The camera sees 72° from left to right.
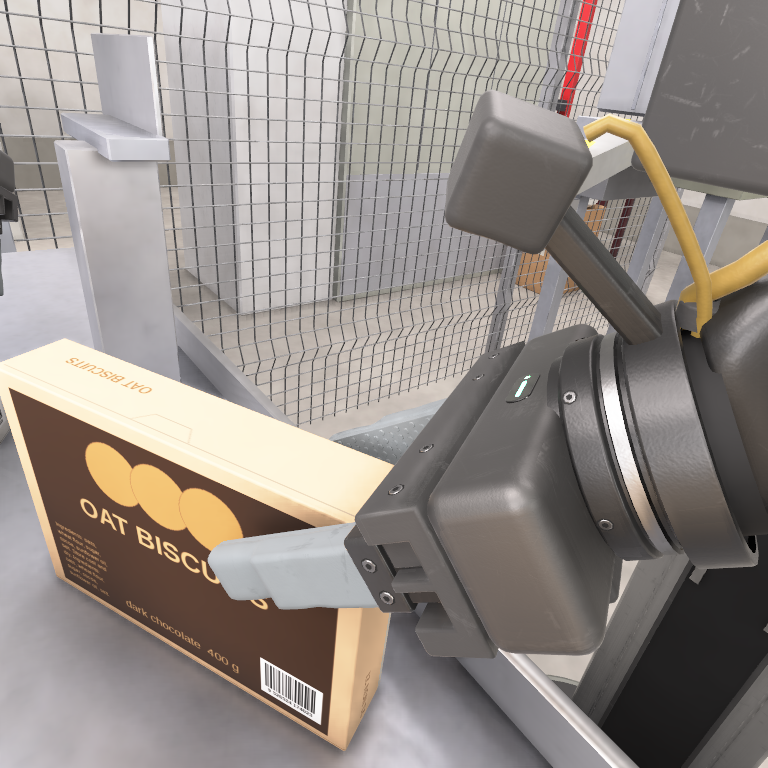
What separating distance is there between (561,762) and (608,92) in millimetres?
1207

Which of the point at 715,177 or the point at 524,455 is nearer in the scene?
the point at 524,455

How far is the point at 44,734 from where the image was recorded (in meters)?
0.257

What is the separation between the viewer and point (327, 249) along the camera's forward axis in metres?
3.047

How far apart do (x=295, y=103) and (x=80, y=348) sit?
2.652 meters

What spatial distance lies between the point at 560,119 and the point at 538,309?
51.28 inches

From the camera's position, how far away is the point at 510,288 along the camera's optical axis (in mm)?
2278

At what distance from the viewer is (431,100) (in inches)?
116.72

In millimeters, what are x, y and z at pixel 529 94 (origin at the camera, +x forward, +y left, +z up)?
(3404, -939, 1869)

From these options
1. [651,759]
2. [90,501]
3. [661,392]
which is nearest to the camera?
[661,392]

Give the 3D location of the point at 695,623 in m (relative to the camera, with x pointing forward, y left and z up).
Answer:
(0.640, -0.378, -0.291)

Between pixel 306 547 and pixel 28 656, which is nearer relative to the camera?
pixel 306 547

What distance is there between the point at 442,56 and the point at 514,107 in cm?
328.1

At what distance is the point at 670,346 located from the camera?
0.391 ft

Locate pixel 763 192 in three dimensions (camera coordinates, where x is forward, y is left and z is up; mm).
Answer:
(327, -236, 119)

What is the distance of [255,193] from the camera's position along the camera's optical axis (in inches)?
103.67

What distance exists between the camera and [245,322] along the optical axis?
2845mm

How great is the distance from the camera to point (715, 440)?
0.114 metres

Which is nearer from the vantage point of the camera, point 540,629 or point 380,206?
point 540,629

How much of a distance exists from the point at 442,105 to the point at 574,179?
3324 mm

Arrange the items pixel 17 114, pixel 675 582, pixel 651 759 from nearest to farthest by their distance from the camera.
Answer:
1. pixel 675 582
2. pixel 651 759
3. pixel 17 114

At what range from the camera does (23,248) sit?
3.503 m

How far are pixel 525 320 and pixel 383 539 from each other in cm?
328.9
